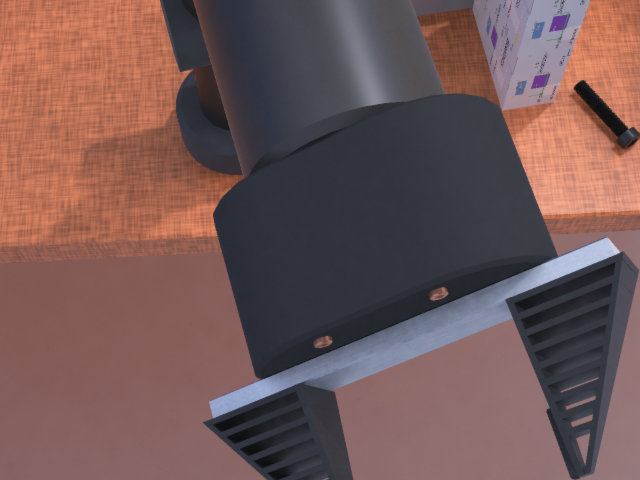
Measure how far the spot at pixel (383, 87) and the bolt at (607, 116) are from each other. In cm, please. ~48.6 cm
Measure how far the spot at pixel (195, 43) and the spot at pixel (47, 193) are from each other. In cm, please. ~18.8 cm
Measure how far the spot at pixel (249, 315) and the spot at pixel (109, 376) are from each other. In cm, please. ~105.1 cm
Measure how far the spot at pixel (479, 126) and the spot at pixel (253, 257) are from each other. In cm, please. ~7.0 cm
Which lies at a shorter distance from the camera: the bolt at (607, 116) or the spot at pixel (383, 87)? the spot at pixel (383, 87)
